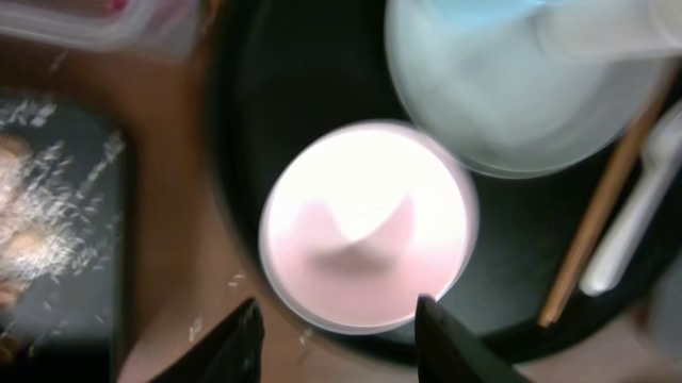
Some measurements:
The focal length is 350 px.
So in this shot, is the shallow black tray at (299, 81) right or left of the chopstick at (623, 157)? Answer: left
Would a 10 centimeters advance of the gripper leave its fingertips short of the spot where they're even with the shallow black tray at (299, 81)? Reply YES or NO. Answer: YES
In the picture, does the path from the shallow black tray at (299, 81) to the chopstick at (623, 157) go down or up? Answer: down
